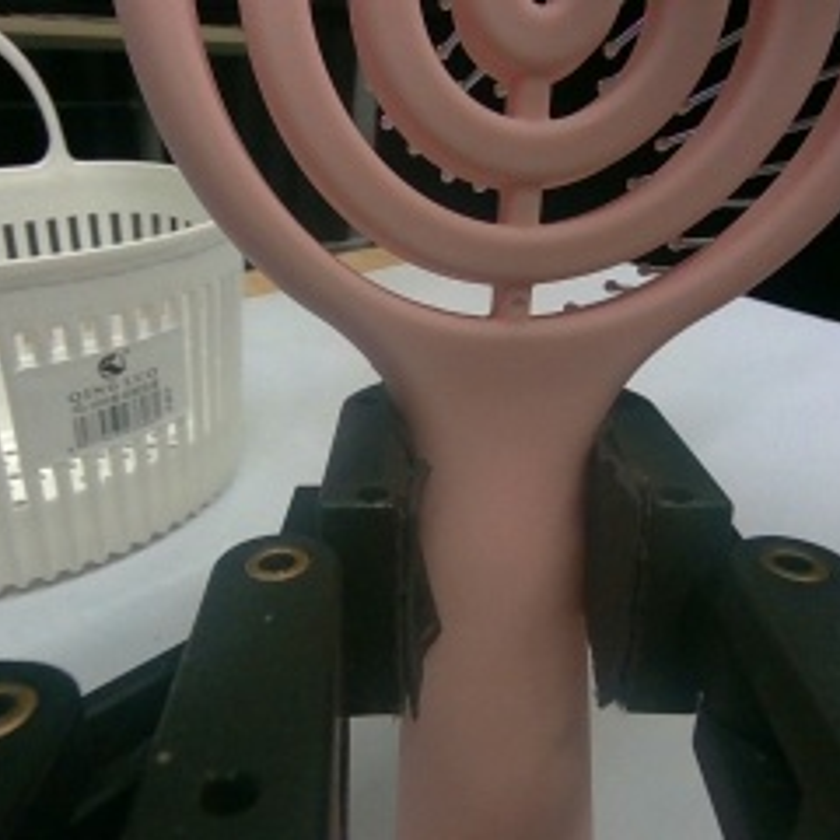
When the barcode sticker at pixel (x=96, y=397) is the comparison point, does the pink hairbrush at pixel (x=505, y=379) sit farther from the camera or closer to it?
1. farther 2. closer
2
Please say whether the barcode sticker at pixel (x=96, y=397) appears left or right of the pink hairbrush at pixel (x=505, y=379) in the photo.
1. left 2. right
1
